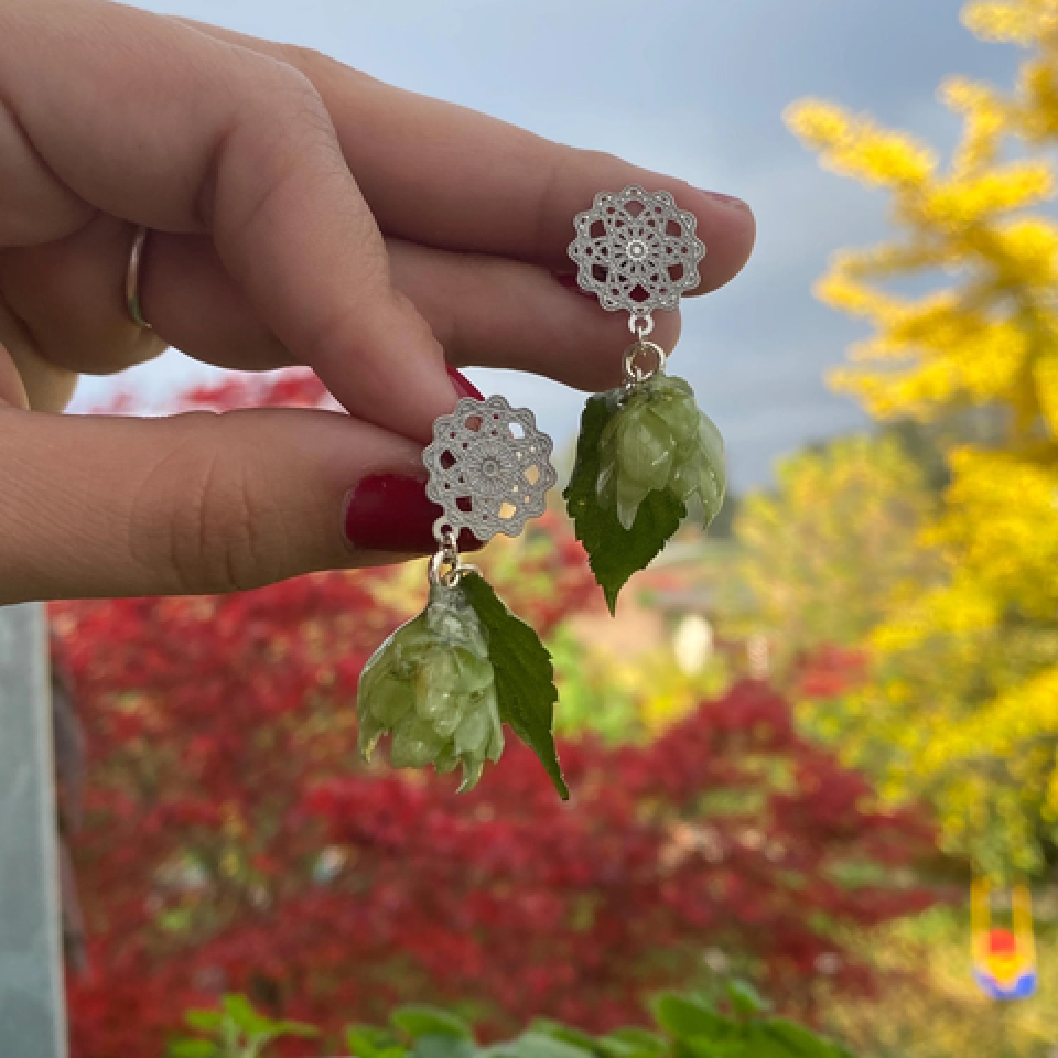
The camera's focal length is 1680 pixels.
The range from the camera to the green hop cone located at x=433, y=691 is 6.9 in.
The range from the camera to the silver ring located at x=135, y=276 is 9.0 in.
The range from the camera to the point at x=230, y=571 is 7.3 in.
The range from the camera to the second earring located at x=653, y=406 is 7.3 in.
